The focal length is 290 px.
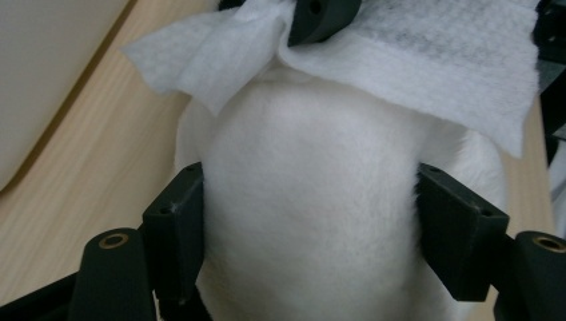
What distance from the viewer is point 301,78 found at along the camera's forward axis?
0.077 meters

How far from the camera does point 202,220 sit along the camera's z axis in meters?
0.075

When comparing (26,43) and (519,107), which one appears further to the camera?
(26,43)

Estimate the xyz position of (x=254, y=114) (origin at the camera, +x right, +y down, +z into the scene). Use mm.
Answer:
(-8, -13, 79)

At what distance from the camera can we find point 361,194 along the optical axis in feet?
0.239

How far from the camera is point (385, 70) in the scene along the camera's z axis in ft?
0.247

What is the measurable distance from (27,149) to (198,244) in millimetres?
166

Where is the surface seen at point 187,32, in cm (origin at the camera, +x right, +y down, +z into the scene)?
(-2.4, -3.2, 7.3)

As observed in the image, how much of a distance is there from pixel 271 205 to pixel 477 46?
0.242ft

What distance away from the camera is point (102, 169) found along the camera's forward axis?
0.590 ft

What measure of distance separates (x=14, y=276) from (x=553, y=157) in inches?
18.59

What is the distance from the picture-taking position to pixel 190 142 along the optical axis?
91mm

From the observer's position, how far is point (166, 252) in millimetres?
64

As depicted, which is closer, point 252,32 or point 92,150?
point 252,32

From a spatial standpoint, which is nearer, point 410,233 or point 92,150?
point 410,233

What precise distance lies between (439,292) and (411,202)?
23mm

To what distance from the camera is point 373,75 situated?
0.074 meters
